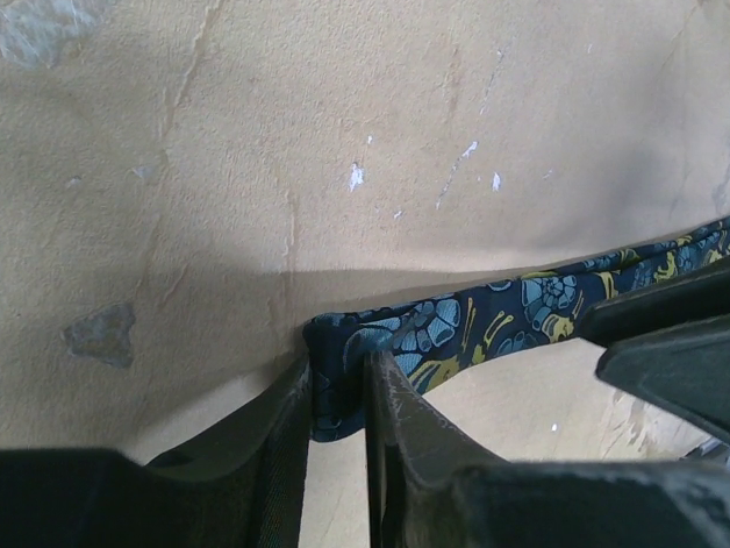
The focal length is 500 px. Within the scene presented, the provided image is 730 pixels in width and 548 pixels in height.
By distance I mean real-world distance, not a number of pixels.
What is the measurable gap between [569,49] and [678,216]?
17.7 centimetres

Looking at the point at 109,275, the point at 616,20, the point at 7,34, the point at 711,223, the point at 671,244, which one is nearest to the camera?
the point at 7,34

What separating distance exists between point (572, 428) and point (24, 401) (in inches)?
11.35

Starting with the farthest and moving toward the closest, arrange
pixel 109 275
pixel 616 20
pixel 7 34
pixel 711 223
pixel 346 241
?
pixel 711 223, pixel 616 20, pixel 346 241, pixel 109 275, pixel 7 34

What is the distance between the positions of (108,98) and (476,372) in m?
0.178

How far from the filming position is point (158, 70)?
0.385ft

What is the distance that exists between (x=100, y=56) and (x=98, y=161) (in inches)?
0.89

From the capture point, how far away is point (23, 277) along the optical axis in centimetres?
11.1

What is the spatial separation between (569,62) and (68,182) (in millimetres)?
198

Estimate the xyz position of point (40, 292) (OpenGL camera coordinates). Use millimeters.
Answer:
(-74, -4, -114)

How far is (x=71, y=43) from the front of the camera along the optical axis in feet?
0.348

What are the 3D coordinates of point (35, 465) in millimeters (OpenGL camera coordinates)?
(-22, -13, -34)

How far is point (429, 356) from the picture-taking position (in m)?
0.181

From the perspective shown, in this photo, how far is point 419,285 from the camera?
0.189 meters

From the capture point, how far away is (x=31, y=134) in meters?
0.106

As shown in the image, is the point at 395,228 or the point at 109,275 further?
the point at 395,228

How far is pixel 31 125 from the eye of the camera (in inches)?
4.15

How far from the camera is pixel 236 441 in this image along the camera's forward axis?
0.272 ft

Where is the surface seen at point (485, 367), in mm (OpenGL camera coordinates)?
(56, -43, -230)

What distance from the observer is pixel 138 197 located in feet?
0.399

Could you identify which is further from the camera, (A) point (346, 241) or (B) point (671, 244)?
(B) point (671, 244)

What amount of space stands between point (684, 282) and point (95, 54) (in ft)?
0.580

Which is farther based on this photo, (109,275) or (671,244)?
(671,244)
